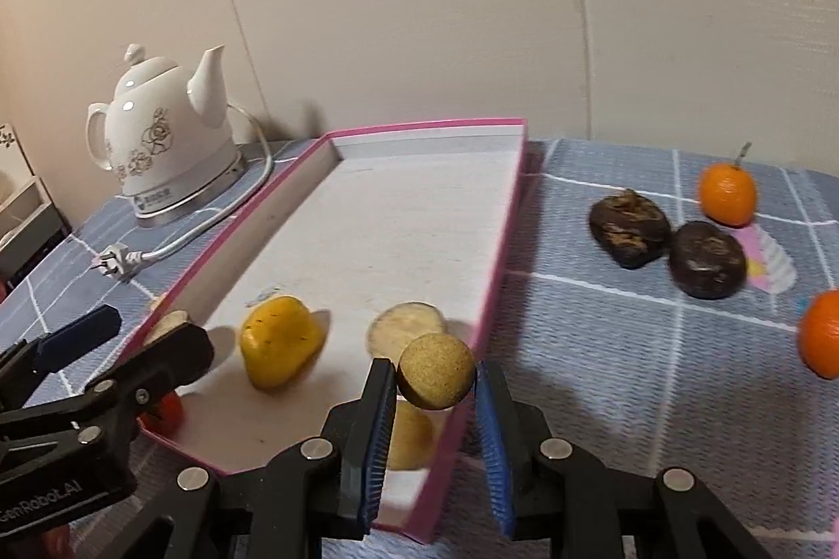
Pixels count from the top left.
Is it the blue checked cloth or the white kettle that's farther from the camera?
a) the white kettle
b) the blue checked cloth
a)
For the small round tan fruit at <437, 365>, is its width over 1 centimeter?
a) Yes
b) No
a)
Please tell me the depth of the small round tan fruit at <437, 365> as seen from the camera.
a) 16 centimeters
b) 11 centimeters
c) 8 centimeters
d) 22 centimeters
b)
